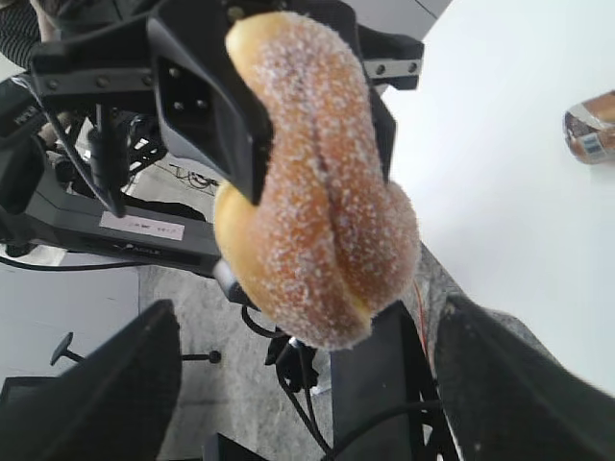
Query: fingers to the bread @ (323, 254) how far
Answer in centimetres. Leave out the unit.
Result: 2.7
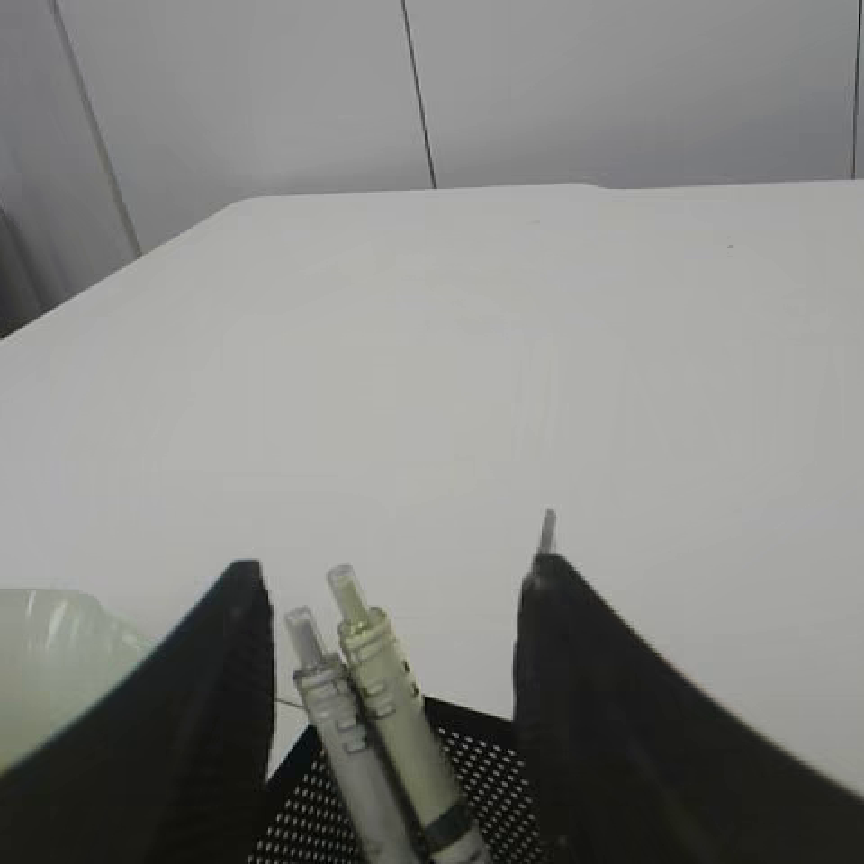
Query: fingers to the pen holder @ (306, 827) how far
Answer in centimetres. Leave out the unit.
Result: 9.7
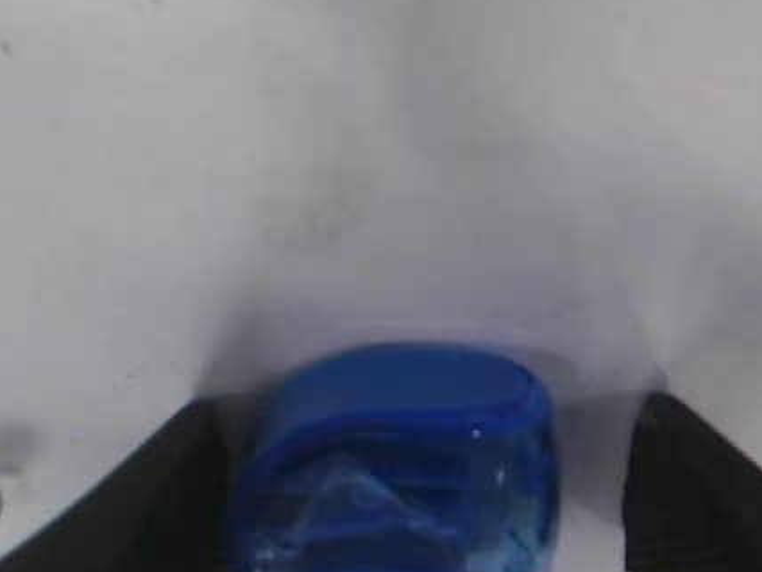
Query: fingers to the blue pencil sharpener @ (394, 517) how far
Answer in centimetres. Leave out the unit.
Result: 2.1
